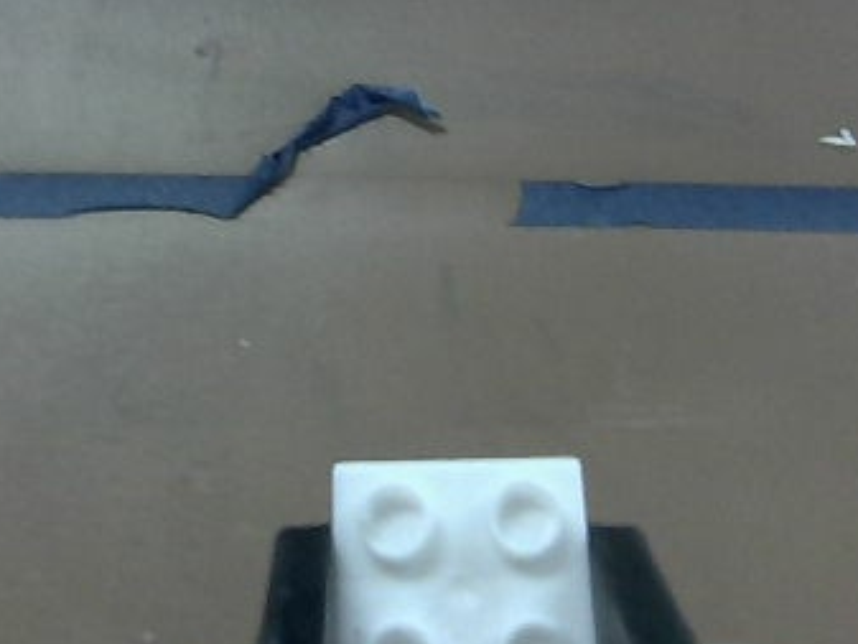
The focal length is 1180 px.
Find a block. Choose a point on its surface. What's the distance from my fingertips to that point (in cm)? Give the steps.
Where the fingertips would meet: at (461, 609), depth ≈ 16.0 cm
Block: at (459, 619), depth ≈ 14.2 cm
Ahead = object depth - fingertip depth = 14.2 - 16.0 = -1.8 cm
Right of the fingertips ≈ -0.1 cm
Down from the fingertips ≈ -0.5 cm
Straight-line distance = sqrt(ahead^2 + right^2 + down^2) = sqrt((-1.8)^2 + (-0.1)^2 + (-0.5)^2) = 1.9 cm
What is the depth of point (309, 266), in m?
0.240
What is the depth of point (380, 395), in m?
0.230
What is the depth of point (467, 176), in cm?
24.8
